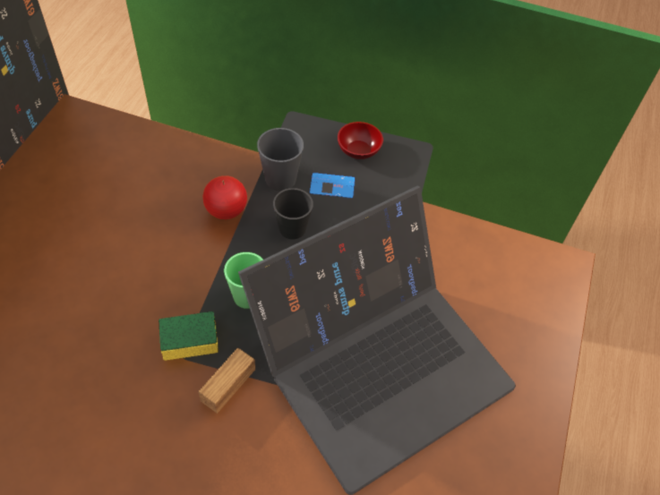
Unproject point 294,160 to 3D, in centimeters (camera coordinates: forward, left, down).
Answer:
(132.4, 6.7, -16.3)

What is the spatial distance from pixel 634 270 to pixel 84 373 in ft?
6.069

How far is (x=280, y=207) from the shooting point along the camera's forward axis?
132.2cm

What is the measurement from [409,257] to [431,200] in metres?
0.680

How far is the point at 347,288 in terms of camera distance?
1.168 metres

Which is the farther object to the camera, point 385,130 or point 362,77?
point 385,130

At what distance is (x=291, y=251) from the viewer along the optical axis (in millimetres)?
1085

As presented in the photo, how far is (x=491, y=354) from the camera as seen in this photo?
121.7 centimetres

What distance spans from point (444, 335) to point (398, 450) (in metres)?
0.224

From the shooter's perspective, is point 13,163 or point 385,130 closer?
point 13,163

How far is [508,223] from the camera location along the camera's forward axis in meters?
1.836

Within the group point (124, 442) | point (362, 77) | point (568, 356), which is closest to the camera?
point (124, 442)

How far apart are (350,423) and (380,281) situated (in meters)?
0.242

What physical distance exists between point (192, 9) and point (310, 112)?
36.8cm

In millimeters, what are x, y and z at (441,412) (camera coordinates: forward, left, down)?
(1137, -181, 266)

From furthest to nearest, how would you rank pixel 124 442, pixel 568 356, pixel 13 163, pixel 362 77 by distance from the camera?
1. pixel 362 77
2. pixel 13 163
3. pixel 568 356
4. pixel 124 442

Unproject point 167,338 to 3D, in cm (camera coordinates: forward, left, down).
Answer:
(115.6, 26.6, 14.9)

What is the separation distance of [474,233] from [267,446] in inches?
22.51

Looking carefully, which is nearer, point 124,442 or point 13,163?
point 124,442

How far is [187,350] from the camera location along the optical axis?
3.812 feet

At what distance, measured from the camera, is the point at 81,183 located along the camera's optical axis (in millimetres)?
1386

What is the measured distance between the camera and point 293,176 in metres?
1.375

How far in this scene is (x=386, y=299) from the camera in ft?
4.009
